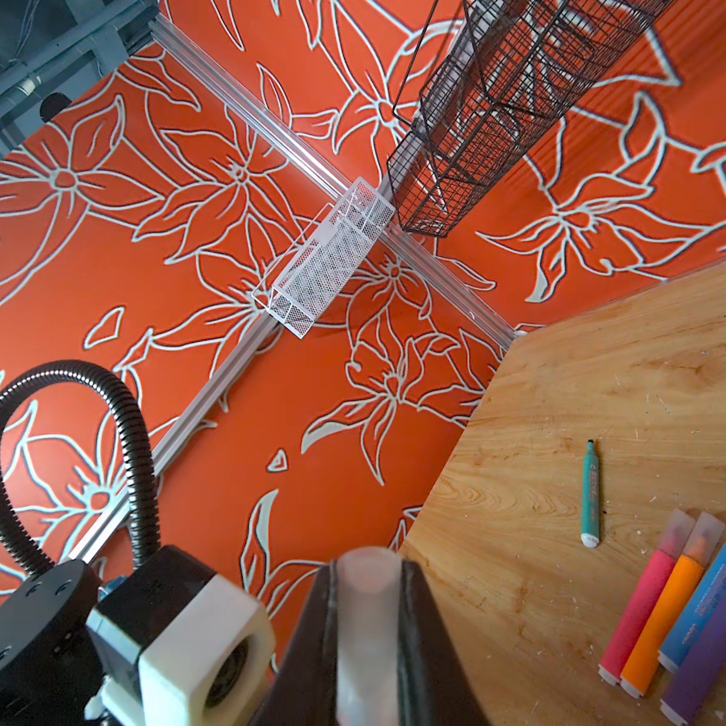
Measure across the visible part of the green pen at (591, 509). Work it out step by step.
Physical size ≈ 11.6 cm
Endpoints: (590, 548), (593, 440)
Apparent size = √((593 − 590)² + (548 − 440)²) = 108 px
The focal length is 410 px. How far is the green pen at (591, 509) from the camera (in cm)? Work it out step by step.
Distance = focal length × physical size / apparent size = 410 × 11.6 / 108 = 44.0 cm
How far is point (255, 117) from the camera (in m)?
0.831
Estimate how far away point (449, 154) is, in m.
0.624
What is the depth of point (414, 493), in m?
0.794
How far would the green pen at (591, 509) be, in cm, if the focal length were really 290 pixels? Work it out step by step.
Distance = focal length × physical size / apparent size = 290 × 11.6 / 108 = 31.1 cm
